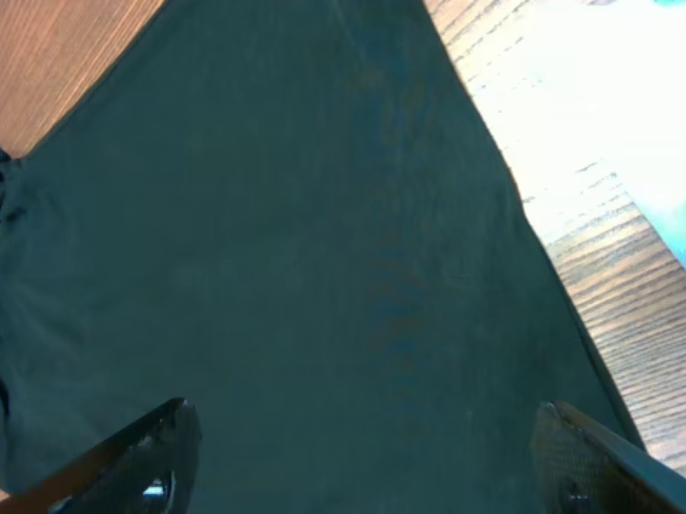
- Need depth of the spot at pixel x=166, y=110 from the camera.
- Around 35.2 cm
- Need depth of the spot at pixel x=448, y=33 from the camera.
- Around 23.9 cm
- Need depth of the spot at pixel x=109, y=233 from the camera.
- Around 40.6 cm
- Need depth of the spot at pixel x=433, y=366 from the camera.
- Around 27.0 cm
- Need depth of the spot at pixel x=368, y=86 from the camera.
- Around 26.7 cm
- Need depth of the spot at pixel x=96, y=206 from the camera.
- Around 41.0 cm
